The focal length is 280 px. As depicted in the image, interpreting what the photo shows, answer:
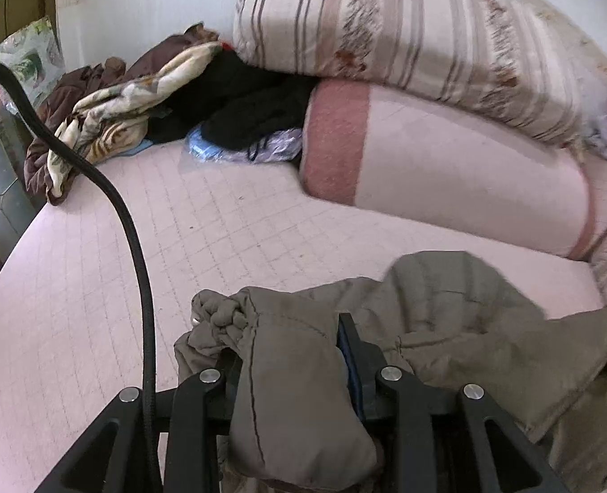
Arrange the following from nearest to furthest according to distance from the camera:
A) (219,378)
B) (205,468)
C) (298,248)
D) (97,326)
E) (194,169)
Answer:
(205,468) < (219,378) < (97,326) < (298,248) < (194,169)

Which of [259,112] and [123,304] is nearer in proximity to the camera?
[123,304]

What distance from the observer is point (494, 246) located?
465 millimetres

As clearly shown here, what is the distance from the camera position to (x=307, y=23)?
13.17 inches

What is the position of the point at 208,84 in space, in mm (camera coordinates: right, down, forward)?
(-196, -338, 478)

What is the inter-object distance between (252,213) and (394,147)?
26.0cm

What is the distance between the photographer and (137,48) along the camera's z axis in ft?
1.677

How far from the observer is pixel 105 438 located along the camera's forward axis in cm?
4.4

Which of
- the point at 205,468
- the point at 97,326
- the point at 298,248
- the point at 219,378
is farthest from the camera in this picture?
the point at 298,248

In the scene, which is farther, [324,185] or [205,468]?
[324,185]

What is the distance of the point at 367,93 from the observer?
1.402 ft

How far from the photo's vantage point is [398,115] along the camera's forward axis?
1.367ft

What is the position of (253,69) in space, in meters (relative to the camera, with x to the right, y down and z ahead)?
(-0.099, -0.359, 0.469)

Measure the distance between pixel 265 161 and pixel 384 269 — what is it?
295mm

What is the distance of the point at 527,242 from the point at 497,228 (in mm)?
111

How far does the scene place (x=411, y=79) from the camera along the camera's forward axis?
39.1 cm

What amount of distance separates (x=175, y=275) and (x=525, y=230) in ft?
2.188

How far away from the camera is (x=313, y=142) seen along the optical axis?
47.7 centimetres

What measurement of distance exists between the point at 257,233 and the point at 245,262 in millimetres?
55

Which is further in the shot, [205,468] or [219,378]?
[219,378]

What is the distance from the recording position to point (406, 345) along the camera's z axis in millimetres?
189

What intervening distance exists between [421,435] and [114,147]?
2.079 ft

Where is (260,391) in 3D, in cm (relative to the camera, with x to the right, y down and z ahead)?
(-1.2, 4.1, 6.9)
